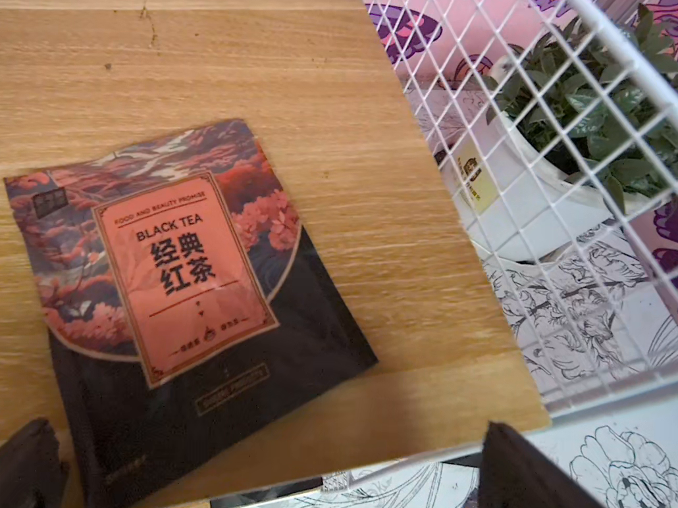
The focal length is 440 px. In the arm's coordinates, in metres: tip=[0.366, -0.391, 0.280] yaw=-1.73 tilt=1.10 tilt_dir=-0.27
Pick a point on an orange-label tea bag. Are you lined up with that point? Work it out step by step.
Orange-label tea bag: pixel (193, 297)
Spot straight below the gripper: (262, 454)
Gap right in the picture ≈ -0.020 m
Gap up in the picture ≈ 0.035 m
Picture right, in the arm's axes = (cos(yaw), sin(yaw)) = (cos(-1.73), sin(-1.73)) = (-0.159, -0.987)
Picture up, in the arm's axes = (-sin(yaw), cos(yaw)) = (0.987, -0.159)
Move = gap right × picture right + gap up × picture up = -0.020 × (-0.159, -0.987) + 0.035 × (0.987, -0.159) = (0.038, 0.014) m
Goal = tip + move = (0.366, -0.391) + (0.038, 0.014) = (0.404, -0.377) m
Distance to move = √(0.038² + 0.014²) = 0.040 m
Lined up (within 0.02 m)? 0.040 ≥ 0.02, so no
